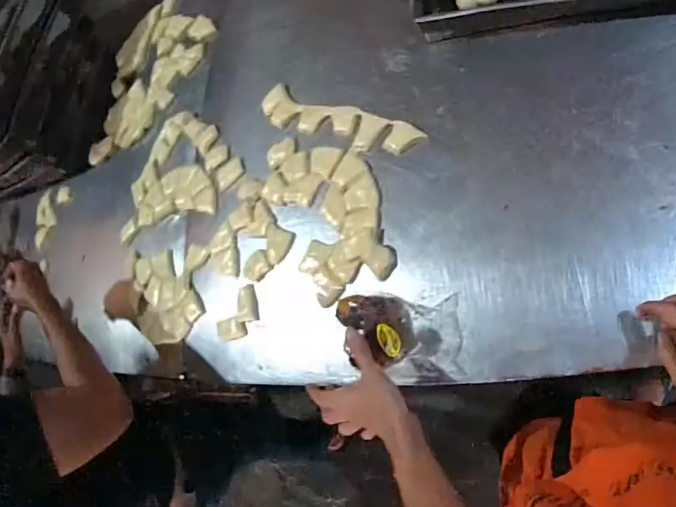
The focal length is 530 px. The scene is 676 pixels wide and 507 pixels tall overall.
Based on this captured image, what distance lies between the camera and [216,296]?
77.7 cm

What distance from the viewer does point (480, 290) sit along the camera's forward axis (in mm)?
592

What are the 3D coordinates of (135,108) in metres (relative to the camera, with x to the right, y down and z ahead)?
(-0.428, -0.268, 0.977)

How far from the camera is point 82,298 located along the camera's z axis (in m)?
0.966

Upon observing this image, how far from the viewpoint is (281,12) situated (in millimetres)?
845

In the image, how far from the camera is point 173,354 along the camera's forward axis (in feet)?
2.679

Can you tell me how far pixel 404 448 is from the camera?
504 millimetres

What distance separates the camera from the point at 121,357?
872mm

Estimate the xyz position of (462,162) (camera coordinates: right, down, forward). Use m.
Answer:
(0.154, -0.113, 0.631)

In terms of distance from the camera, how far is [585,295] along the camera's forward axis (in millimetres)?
532

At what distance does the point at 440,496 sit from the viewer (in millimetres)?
471

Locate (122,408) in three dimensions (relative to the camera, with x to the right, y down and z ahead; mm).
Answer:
(-317, 210, 672)
